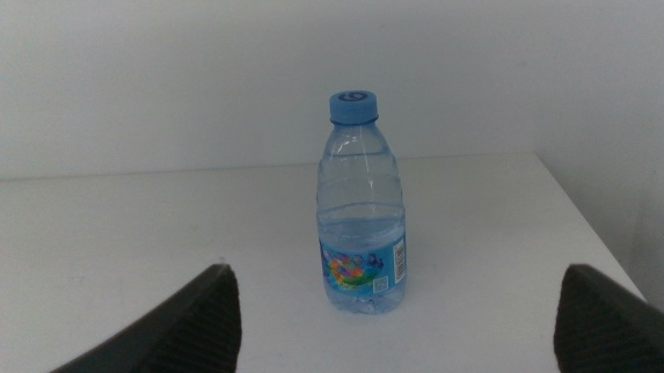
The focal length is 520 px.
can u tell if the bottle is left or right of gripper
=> Left.
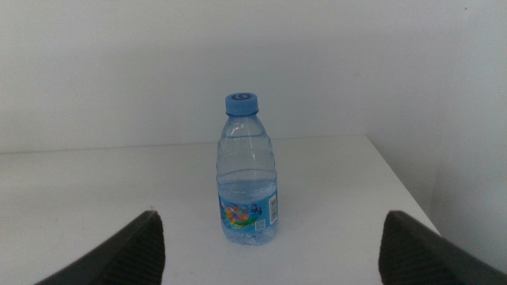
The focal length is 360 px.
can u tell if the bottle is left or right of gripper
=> Left.
